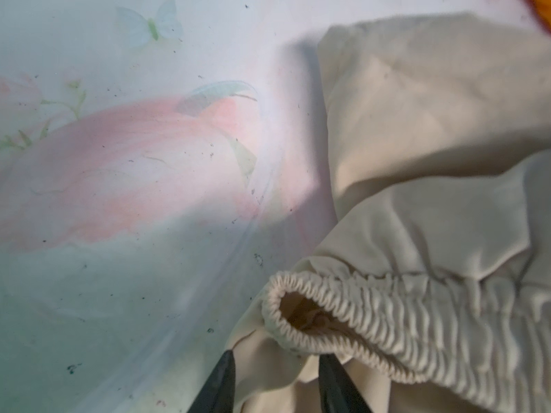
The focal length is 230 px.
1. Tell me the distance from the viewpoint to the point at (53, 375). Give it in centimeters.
About 11.7cm
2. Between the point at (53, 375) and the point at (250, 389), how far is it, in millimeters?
About 107mm
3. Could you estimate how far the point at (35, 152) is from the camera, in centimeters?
About 14.2cm
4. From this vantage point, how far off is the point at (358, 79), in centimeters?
About 13.4cm
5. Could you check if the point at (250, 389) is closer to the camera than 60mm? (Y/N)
N
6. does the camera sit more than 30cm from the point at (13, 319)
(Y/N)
N
